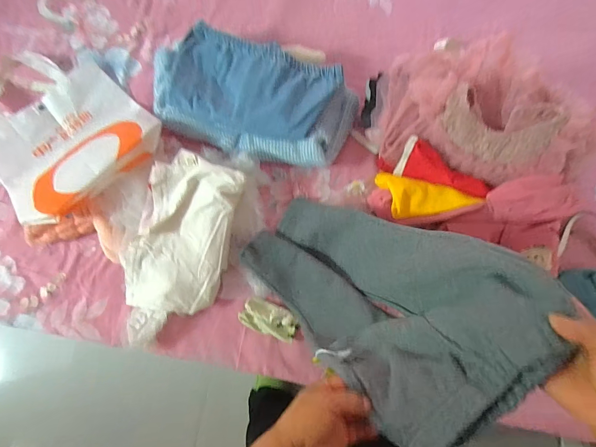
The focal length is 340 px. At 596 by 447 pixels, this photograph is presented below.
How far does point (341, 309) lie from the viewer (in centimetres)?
59.6

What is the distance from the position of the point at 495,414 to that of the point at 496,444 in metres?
0.38

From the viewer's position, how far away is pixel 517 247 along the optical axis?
0.64 metres

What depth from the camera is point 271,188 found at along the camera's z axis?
0.73 metres

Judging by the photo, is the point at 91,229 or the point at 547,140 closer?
the point at 547,140

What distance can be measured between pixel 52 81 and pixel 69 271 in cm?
42.2

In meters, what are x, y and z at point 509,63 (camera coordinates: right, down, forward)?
(0.350, -0.266, 0.570)

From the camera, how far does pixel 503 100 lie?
0.57m

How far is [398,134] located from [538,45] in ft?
1.71

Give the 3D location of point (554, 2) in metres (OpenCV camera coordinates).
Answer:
(0.644, -0.554, 0.863)

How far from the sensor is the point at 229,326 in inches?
26.35

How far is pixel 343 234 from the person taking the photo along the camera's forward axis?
0.64m

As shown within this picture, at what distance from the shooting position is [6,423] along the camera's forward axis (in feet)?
3.39

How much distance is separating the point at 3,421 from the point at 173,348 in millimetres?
817

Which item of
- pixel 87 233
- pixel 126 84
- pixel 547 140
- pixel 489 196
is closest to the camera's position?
pixel 547 140

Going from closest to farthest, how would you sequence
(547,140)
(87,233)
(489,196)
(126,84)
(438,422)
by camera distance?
1. (438,422)
2. (547,140)
3. (489,196)
4. (87,233)
5. (126,84)

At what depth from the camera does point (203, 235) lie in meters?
0.65

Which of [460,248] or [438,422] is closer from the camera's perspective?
[438,422]

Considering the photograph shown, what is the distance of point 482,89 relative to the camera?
580mm

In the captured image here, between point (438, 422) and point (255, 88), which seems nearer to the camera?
point (438, 422)

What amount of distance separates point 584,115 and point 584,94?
13.76 inches

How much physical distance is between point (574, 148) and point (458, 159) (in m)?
0.18

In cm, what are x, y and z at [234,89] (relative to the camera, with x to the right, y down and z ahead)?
(-12.6, -26.8, 68.9)
